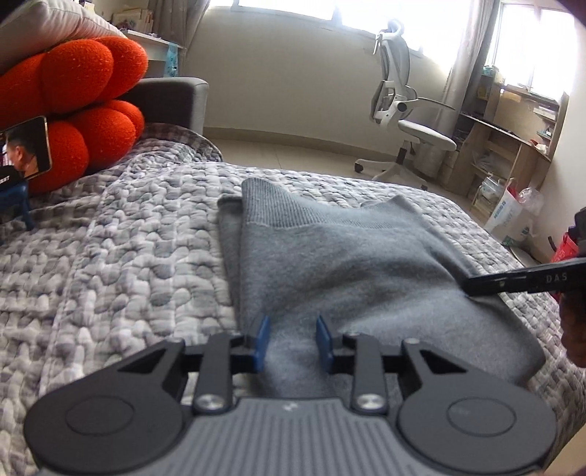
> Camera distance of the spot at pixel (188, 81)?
I'd estimate 19 in.
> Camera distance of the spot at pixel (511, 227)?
I'd estimate 52 in.
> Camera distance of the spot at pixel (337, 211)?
I'd estimate 11 in.
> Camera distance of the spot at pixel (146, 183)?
I'd estimate 11 in.
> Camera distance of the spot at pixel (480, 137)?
I'd estimate 68 in.
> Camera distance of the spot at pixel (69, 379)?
I'd estimate 4 in.
